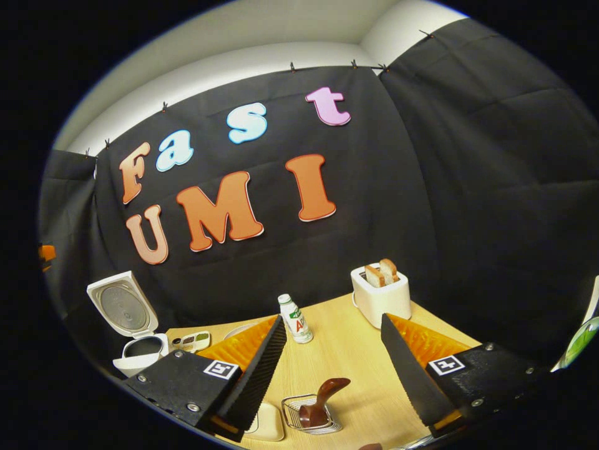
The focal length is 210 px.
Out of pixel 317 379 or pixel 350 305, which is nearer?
pixel 317 379

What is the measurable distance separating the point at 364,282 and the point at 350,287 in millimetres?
381

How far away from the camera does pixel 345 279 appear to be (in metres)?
0.88

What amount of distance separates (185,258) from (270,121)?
83.7 cm

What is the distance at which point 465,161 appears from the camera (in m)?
0.61

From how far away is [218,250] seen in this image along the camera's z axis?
2.833 feet

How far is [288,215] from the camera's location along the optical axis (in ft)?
2.85

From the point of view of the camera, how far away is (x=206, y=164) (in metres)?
0.83

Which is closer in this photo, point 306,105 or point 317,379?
point 317,379

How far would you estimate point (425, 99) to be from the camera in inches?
27.81

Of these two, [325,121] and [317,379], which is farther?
[325,121]

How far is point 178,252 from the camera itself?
0.86 meters

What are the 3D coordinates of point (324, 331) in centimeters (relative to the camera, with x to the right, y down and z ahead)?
(7.0, 39.7, 57.5)

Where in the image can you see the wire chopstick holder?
[287,409]

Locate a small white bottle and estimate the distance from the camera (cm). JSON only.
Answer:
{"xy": [296, 319], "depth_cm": 53.4}

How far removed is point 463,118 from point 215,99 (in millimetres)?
1208

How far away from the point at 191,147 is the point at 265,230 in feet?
1.97

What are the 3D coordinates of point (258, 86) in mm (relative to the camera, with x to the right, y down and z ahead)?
(-255, -823, 811)

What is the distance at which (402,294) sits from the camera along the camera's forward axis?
45.5 centimetres

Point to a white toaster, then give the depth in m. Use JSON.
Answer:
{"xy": [381, 294], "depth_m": 0.459}
